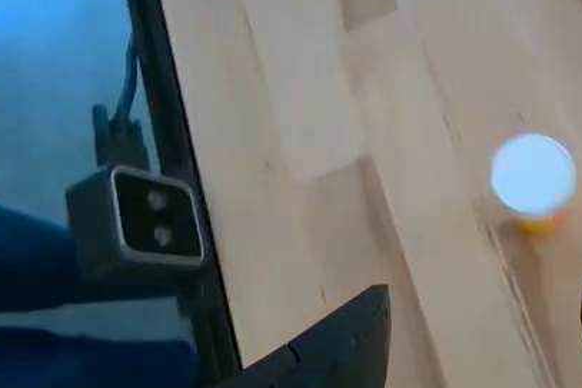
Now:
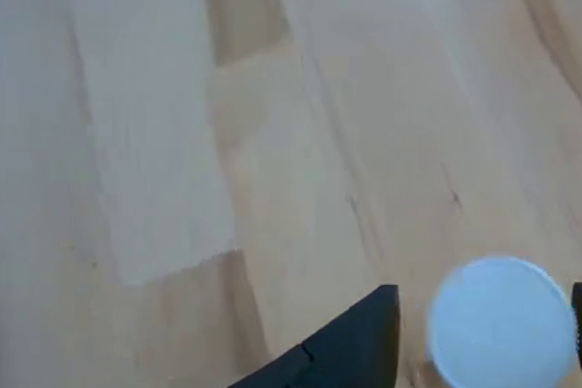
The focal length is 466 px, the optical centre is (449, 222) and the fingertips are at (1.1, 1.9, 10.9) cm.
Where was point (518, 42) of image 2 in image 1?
[562, 2]
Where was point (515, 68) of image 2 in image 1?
[560, 21]
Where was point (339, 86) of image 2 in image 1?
[433, 39]
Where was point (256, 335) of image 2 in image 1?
[385, 215]
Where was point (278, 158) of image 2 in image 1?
[392, 92]
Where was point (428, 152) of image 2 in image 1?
[498, 84]
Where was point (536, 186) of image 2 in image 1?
[575, 106]
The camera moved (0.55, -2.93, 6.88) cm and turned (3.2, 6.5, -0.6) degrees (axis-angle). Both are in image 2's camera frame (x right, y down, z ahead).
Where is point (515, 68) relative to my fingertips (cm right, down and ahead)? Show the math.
In image 1: (560, 21)
Lens distortion: small, but there's too little parallax to triangulate reliably
Estimated depth: about 15.9 cm
Right of the camera = (x - centre x) * depth / focal length = (515 - 449) * 15.9 / 466 = 2.3 cm
Down from the camera = (y - centre y) * depth / focal length = (68 - 222) * 15.9 / 466 = -5.3 cm
From the fingertips = (right, down, depth) - fingertips = (2.3, -5.3, 15.9) - (1.1, 1.9, 10.9) = (1.2, -7.2, 5.0) cm
Between the fingers? no
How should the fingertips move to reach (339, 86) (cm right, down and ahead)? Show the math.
In image 1: (433, 39)
Lens distortion: small
With the camera's turn undone = (433, 39) rotated by (-3.2, -6.5, 0.6) degrees = (382, 66)
Parallax in x = 382 - 339 = 43 px
Pixels from centre = 382 - 449 = -67 px
Depth = (focal length * move right - pixels from centre * move ahead) / parallax = (466 * 0.55 - (-67) * 6.88) / 43 = (256.3 - (-460.96)) / 43 = 717.26 / 43 = 16.7 cm
Right of the camera = (x - centre x) * depth / focal length = (339 - 449) * 16.7 / 466 = -3.9 cm
Down from the camera = (y - centre y) * depth / focal length = (86 - 222) * 16.7 / 466 = -4.9 cm
From the fingertips = (right, down, depth) - fingertips = (-3.9, -4.9, 16.7) - (1.1, 1.9, 10.9) = (-5.0, -6.8, 5.8) cm
Between the fingers? no
